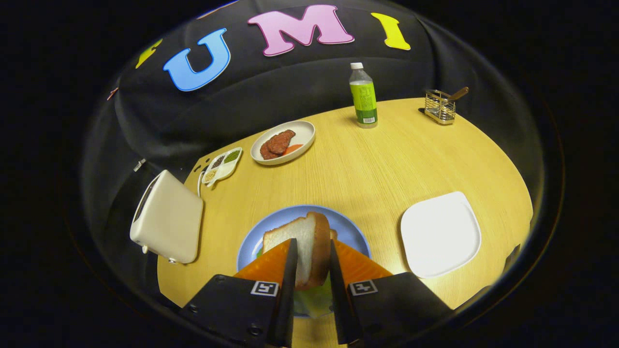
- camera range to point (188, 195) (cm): 30.0
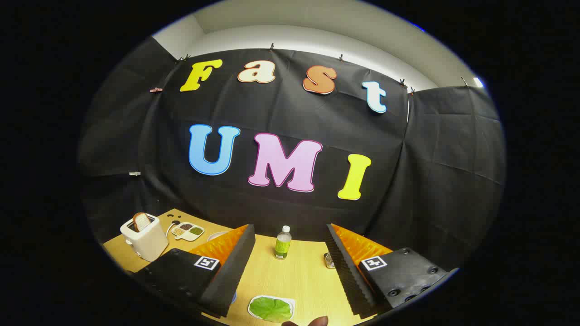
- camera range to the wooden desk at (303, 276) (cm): 44.4
